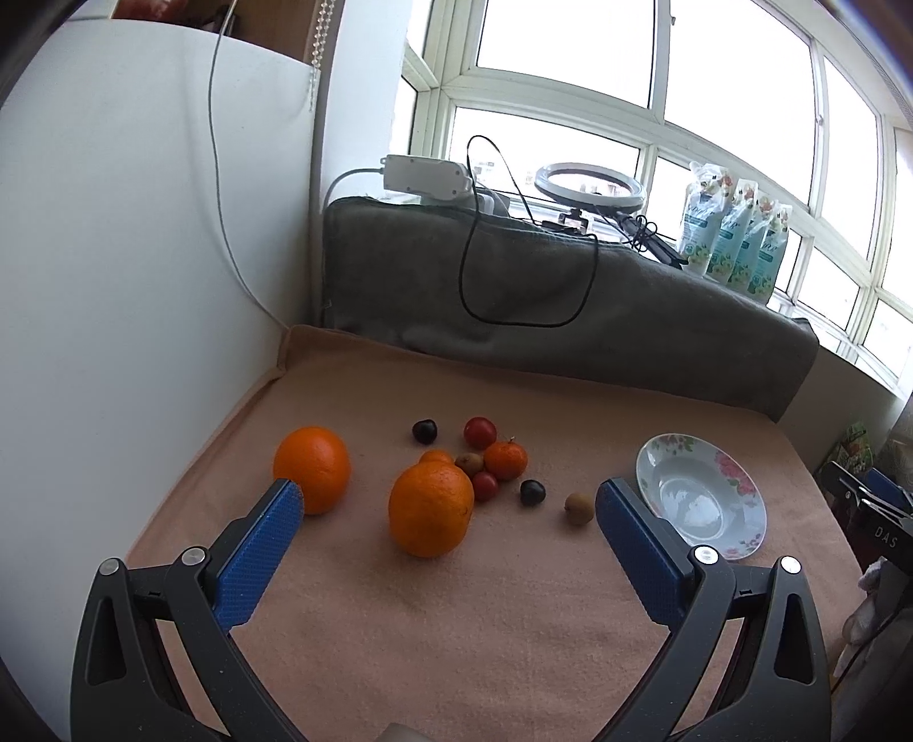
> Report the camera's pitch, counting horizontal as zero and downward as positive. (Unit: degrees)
Approx. 32 deg.
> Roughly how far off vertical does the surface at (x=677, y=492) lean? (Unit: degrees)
Approx. 85 deg.
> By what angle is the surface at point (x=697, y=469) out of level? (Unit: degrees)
Approx. 27 deg.
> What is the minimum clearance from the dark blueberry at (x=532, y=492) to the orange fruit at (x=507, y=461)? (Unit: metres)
Approx. 0.01 m.
